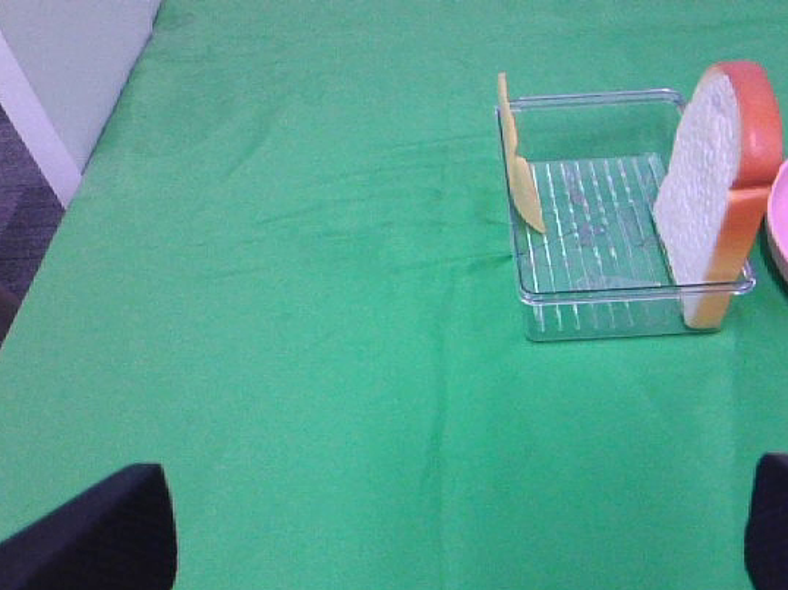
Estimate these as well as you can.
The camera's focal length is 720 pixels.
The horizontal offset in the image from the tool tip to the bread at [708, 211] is 14.0 centimeters to the right.
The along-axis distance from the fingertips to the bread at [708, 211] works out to 28.9 centimeters.
